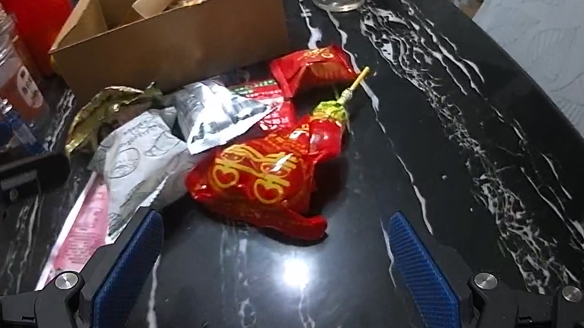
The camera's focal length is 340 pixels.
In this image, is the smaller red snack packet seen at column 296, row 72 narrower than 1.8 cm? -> no
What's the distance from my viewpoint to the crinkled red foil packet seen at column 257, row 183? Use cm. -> 19 cm
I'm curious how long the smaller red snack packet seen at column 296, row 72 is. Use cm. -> 7 cm
